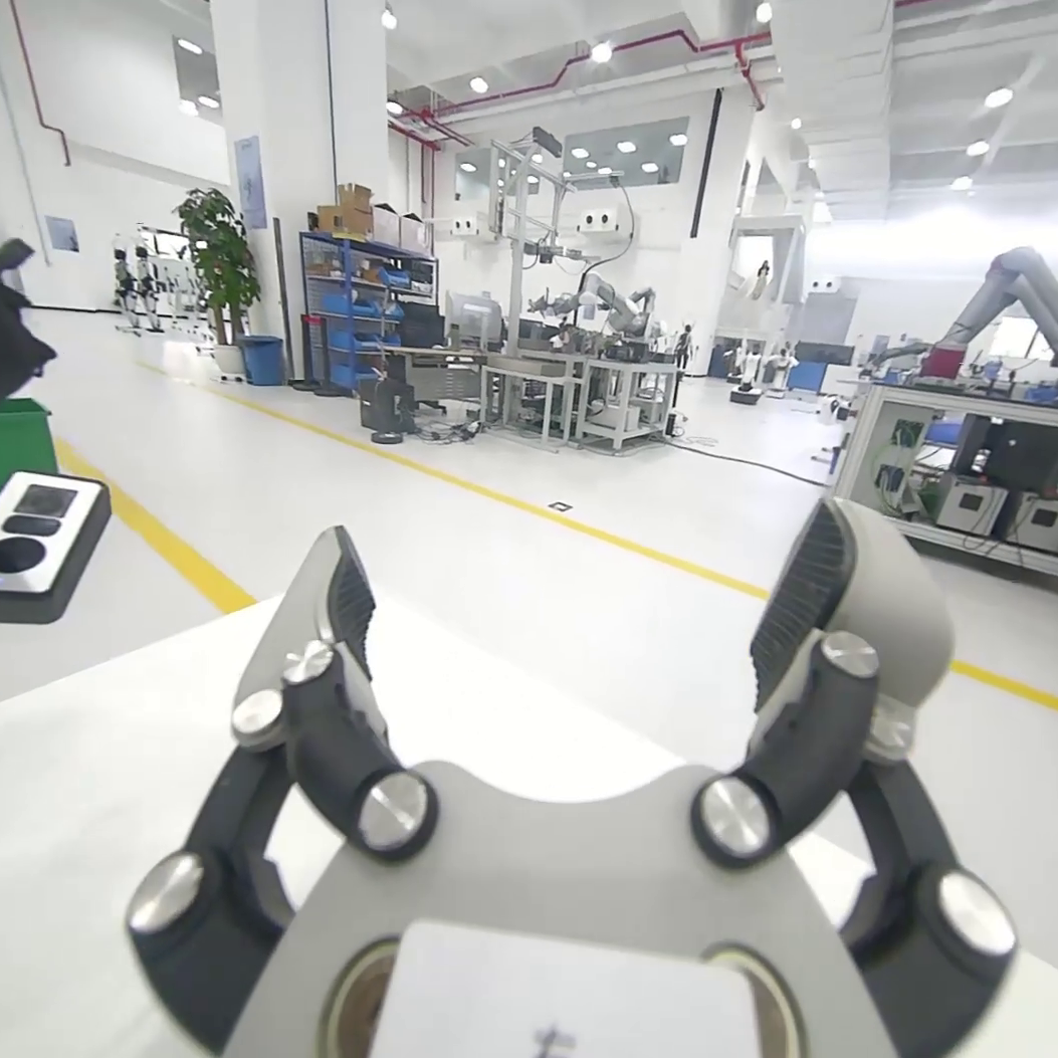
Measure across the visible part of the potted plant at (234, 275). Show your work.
Real size: about 52.7 cm
Opposite edges: (203, 285), (255, 270)
Size in pixels = sqrt((255 - 203)^2 + (285 - 270)^2) = 54 px
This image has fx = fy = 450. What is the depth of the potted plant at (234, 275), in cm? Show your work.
Distance = focal length * real size / size in pixels = 450 * 52.7 / 54 = 439.2 cm
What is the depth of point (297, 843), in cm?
31.3
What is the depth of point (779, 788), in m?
0.060
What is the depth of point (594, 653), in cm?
159.6
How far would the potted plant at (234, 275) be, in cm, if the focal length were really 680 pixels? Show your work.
Distance = focal length * real size / size in pixels = 680 * 52.7 / 54 = 663.6 cm
